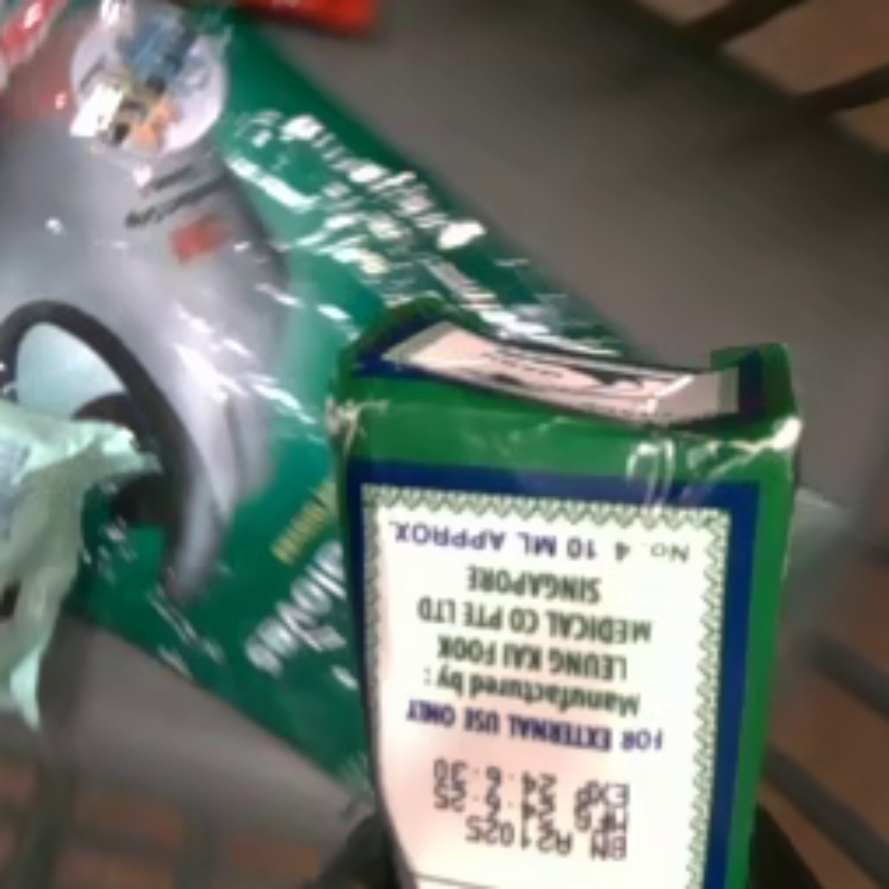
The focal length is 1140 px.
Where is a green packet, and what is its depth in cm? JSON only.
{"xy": [565, 481], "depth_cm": 6.7}
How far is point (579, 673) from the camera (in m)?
0.070
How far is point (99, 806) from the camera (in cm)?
25.8
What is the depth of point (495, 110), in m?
0.268
